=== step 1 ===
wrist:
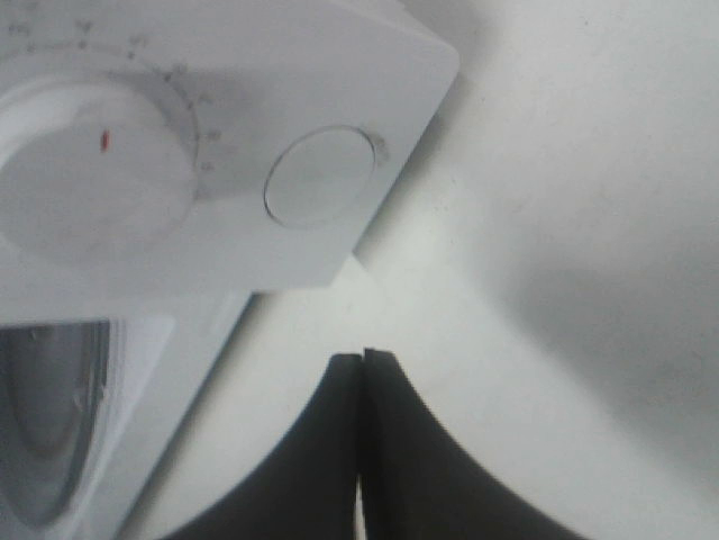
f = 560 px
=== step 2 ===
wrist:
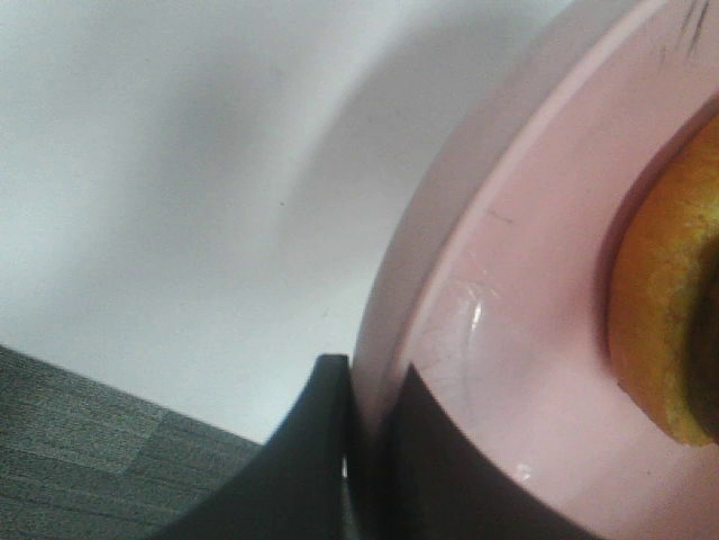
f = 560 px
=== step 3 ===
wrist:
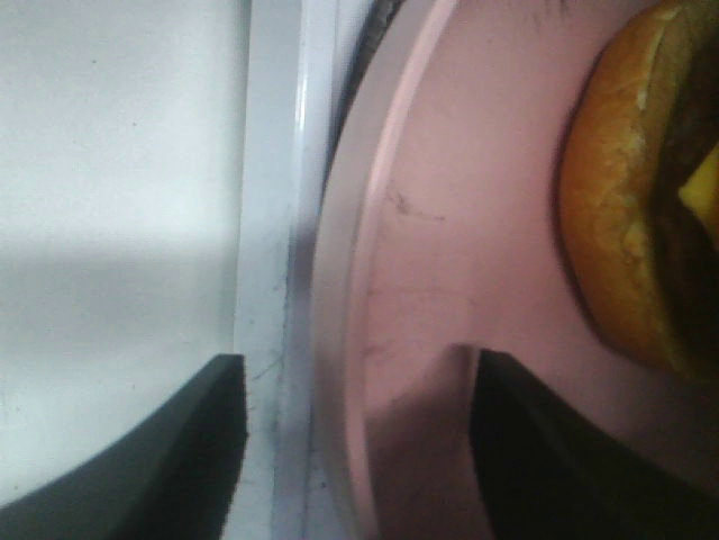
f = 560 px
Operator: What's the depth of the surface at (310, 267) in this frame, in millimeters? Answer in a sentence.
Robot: Measured from the camera, the surface at (310, 267) is 120 mm away.
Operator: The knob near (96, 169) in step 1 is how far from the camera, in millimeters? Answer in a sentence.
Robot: The knob near (96, 169) in step 1 has a depth from the camera of 102 mm.
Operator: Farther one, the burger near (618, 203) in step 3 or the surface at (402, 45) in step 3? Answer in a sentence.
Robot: Between the burger near (618, 203) in step 3 and the surface at (402, 45) in step 3, the greater distance from the camera belongs to the burger near (618, 203) in step 3.
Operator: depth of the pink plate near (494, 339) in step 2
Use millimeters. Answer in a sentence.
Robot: Along the camera's viewing axis, the pink plate near (494, 339) in step 2 is 123 mm out.
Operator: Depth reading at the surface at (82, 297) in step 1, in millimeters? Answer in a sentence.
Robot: Seen from the camera, the surface at (82, 297) in step 1 lies at a depth of 140 mm.
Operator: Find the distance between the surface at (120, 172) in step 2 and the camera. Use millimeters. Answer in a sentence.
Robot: The estimated depth of the surface at (120, 172) in step 2 from the camera is 165 mm.
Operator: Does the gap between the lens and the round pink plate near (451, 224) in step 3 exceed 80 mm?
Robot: Yep.
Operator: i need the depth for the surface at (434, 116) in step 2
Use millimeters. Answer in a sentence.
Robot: Looking through the camera, the surface at (434, 116) in step 2 is about 219 mm away.
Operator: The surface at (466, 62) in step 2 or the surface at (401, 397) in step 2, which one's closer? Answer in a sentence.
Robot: Weighing the surface at (401, 397) in step 2 against the surface at (466, 62) in step 2 for camera distance, the nearer is the surface at (401, 397) in step 2.
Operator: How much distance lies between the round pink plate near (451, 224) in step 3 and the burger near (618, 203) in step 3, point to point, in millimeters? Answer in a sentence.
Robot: The distance separating the round pink plate near (451, 224) in step 3 and the burger near (618, 203) in step 3 is roughly 42 mm.
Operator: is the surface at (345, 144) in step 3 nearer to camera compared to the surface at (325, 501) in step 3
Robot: Yep.
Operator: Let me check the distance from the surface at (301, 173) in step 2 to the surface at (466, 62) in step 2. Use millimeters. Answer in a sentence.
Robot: Going straight from the surface at (301, 173) in step 2 to the surface at (466, 62) in step 2 covers 81 mm.
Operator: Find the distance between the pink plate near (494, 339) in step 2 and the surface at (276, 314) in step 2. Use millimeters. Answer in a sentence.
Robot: Going straight from the pink plate near (494, 339) in step 2 to the surface at (276, 314) in step 2 covers 105 mm.
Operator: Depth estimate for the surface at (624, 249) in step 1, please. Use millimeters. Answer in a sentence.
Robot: Looking through the camera, the surface at (624, 249) in step 1 is about 140 mm away.
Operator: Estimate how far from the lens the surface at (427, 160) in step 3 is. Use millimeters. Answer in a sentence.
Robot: The distance between the lens and the surface at (427, 160) in step 3 is 123 mm.
